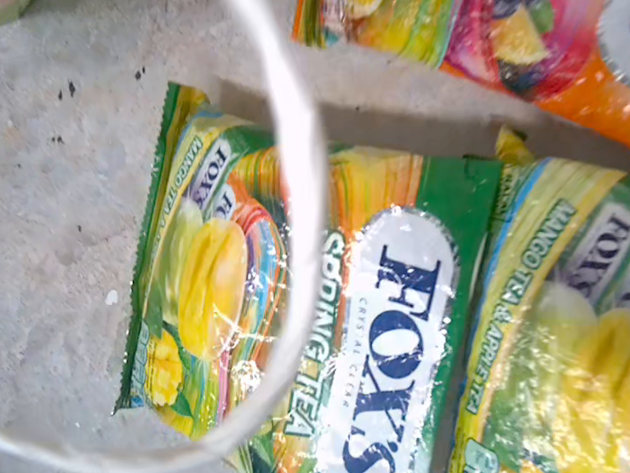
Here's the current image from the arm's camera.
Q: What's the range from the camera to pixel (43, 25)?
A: 32.0 cm
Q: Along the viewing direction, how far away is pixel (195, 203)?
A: 22.8 cm
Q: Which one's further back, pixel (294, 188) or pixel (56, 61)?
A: Pixel (56, 61)
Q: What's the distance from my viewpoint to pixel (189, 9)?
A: 26.9 cm
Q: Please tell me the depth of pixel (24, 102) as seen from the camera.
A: 33.0 cm
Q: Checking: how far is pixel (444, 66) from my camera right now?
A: 18.9 cm
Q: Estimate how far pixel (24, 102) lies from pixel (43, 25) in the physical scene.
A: 4.0 cm
